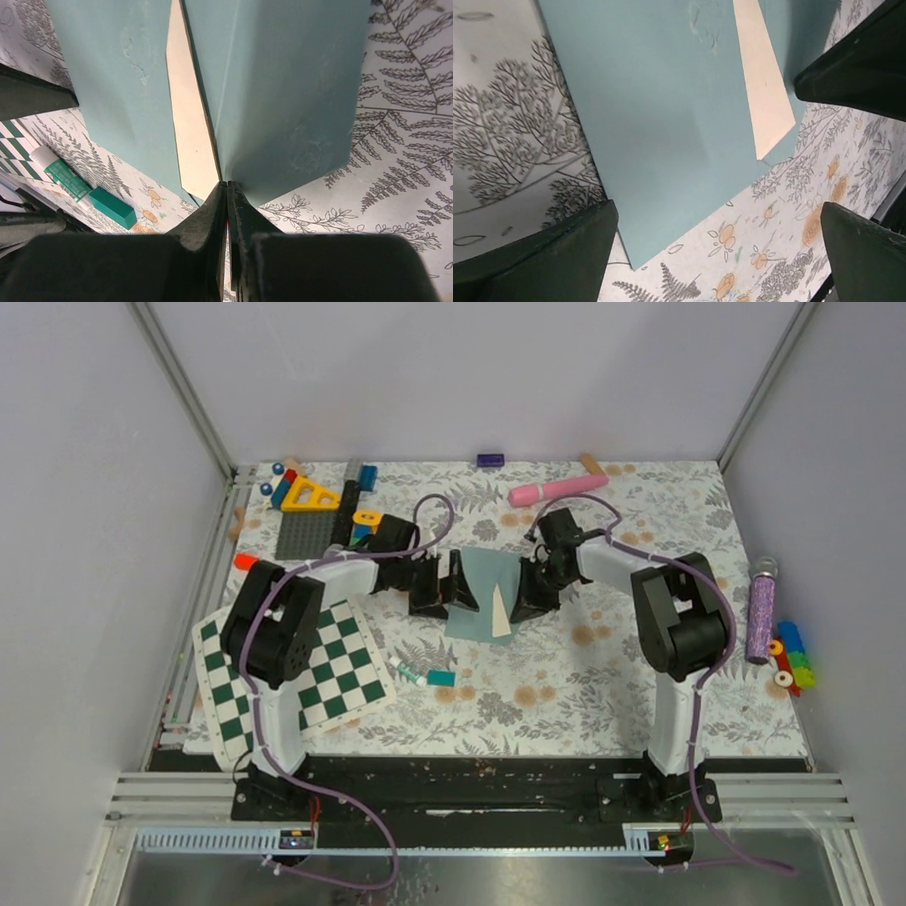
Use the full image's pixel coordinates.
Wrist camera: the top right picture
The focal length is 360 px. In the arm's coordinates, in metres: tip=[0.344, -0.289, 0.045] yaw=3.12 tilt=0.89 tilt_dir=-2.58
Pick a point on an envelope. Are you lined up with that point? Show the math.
Envelope: pixel (655, 102)
Spot straight below the gripper: (663, 183)
Error right in the picture ~ -0.002 m
Error up in the picture ~ 0.040 m
Picture right, in the arm's axes = (cos(yaw), sin(yaw)) = (cos(3.12), sin(3.12)) = (-1.000, 0.022)
Picture up, in the arm's axes = (-sin(yaw), cos(yaw)) = (-0.022, -1.000)
Move = error right * picture right + error up * picture up = -0.002 * (-1.000, 0.022) + 0.040 * (-0.022, -1.000) = (0.001, -0.040) m
Goal = tip + move = (0.344, -0.289) + (0.001, -0.040) = (0.345, -0.329) m
Distance to move = sqrt(0.001**2 + (-0.040)**2) = 0.040 m
Lined up (within 0.02 m)? 0.040 >= 0.02, so no
